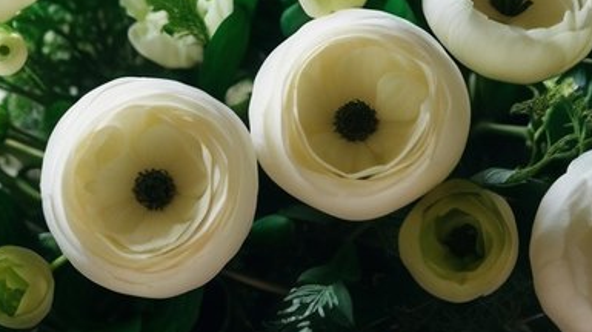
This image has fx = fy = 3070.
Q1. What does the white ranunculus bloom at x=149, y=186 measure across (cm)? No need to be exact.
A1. 7 cm

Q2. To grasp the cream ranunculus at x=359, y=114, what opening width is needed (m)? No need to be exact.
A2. 0.07 m

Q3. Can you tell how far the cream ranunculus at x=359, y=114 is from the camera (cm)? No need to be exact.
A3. 95 cm

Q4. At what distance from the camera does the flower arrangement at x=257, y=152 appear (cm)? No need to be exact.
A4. 96 cm

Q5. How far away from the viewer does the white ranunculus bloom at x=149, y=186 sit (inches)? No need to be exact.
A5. 37 in

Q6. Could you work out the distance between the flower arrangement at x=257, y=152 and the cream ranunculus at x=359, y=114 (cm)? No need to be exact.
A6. 3 cm

